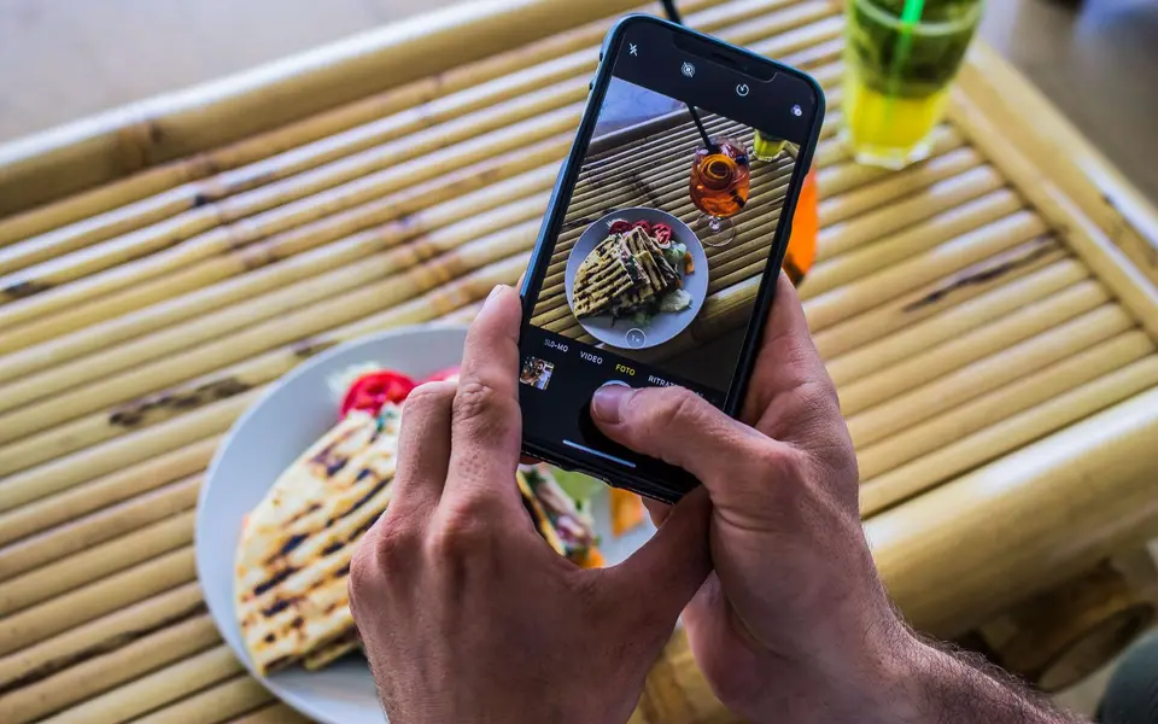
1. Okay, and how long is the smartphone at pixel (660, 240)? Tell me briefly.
It's about 140 mm long.
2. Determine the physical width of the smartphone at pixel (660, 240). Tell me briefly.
74 mm, roughly.
